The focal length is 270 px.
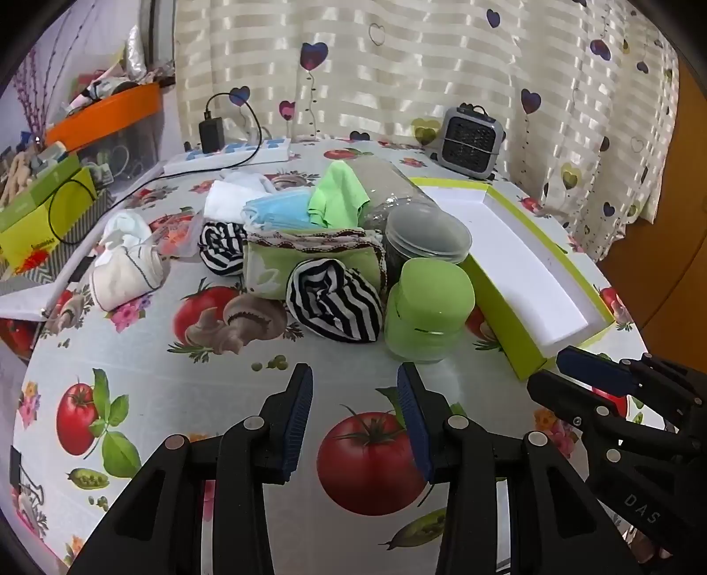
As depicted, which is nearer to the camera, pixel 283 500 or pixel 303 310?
pixel 283 500

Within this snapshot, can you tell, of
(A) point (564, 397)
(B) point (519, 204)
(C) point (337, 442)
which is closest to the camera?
(A) point (564, 397)

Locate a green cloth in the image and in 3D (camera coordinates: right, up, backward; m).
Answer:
(338,195), at (-0.014, 0.103, -0.254)

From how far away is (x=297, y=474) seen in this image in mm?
133

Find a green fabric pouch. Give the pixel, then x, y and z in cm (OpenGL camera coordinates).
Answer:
(283,266), at (-5.2, 2.6, -20.0)

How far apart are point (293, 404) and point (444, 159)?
536 mm

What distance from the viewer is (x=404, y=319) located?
0.520 feet

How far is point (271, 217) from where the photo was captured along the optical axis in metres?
0.218

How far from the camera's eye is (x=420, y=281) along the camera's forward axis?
0.524 ft

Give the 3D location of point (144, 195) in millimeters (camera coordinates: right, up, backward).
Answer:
(-371, 188, -353)

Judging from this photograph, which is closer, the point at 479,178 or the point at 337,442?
the point at 337,442

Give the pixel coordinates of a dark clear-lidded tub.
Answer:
(424, 239)

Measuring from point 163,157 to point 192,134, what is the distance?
10.7 centimetres

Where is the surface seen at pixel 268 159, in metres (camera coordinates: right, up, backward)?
(-0.152, 0.255, -0.429)

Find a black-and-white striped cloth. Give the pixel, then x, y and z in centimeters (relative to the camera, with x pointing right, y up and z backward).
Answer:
(334,303), at (-1.2, -0.2, -17.4)

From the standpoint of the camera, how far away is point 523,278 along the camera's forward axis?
0.265 meters

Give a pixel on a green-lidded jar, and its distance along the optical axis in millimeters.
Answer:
(427,310), 148 millimeters

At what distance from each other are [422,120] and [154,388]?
670 mm

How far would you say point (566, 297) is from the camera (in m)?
0.251

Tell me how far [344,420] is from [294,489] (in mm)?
55

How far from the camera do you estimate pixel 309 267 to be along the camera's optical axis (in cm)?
17.7

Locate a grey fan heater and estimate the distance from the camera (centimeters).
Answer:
(471, 142), 41.9 centimeters

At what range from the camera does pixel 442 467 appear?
62mm
